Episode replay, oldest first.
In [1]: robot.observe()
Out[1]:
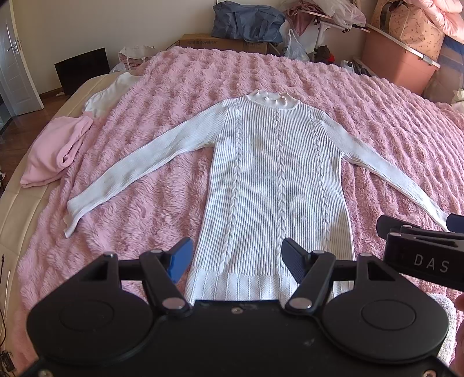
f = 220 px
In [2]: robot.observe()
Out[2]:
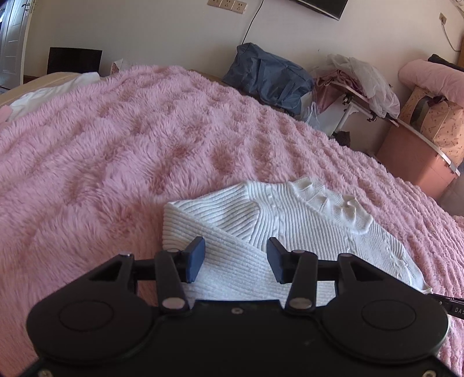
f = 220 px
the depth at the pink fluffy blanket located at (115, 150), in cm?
It's about 22.3 cm away.
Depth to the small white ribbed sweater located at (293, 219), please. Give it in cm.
I'd estimate 25.9 cm.
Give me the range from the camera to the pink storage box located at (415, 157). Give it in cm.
104.9 cm or so.
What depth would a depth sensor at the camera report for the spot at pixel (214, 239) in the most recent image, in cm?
That's 18.2 cm.
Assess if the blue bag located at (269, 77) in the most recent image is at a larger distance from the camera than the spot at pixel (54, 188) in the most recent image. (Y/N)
Y
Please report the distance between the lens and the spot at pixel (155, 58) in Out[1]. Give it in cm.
78.1 cm, roughly.
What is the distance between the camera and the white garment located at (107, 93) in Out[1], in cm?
I'd say 73.0 cm.
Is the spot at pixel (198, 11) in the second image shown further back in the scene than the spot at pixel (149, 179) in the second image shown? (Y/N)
Y
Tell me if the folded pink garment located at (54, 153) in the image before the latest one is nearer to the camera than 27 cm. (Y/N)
N
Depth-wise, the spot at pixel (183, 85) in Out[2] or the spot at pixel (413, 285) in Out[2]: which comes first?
That would be the spot at pixel (413, 285) in Out[2].
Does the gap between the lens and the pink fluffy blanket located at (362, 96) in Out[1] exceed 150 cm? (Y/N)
N
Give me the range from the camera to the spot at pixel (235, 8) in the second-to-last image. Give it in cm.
About 112.8 cm.
